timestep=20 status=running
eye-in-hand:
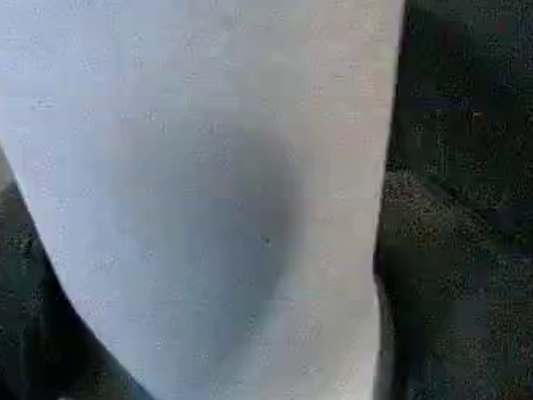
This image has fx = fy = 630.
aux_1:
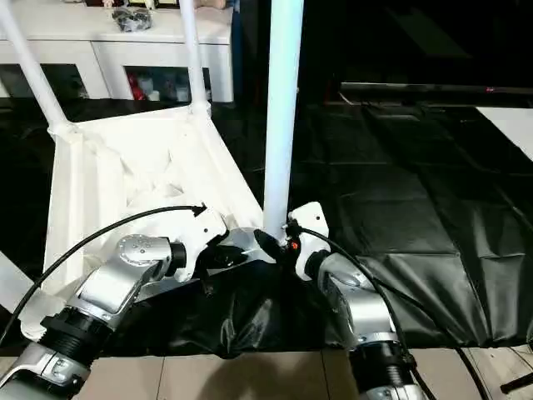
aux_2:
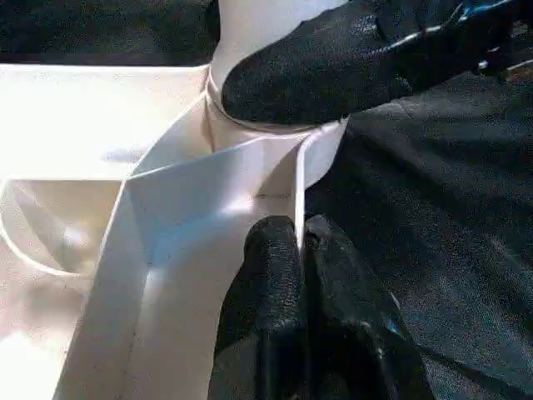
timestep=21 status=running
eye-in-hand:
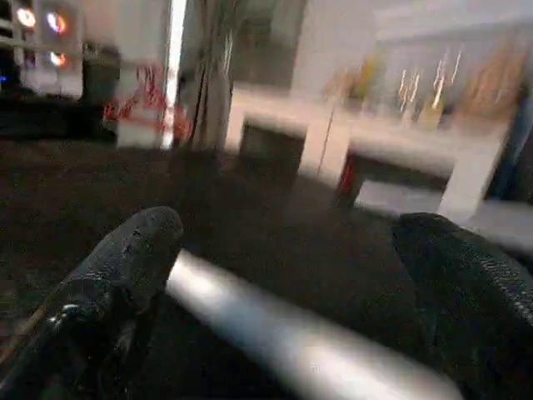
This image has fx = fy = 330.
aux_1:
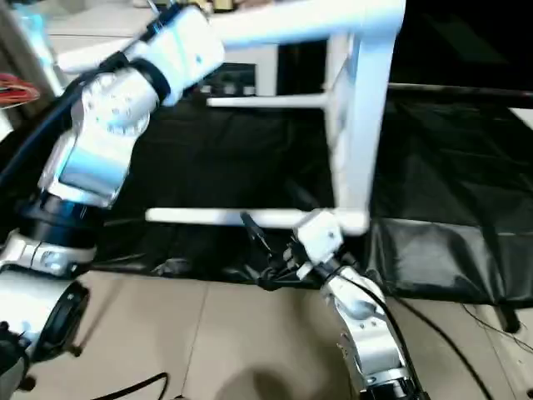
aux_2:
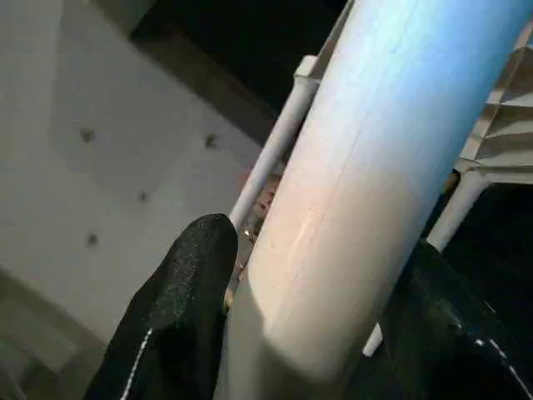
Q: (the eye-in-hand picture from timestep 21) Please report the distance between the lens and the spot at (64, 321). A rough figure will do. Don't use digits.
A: Five centimetres.
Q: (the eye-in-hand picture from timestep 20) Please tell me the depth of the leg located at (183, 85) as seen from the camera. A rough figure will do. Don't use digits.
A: Five centimetres.
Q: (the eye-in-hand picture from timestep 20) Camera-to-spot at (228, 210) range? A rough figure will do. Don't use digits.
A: Six centimetres.
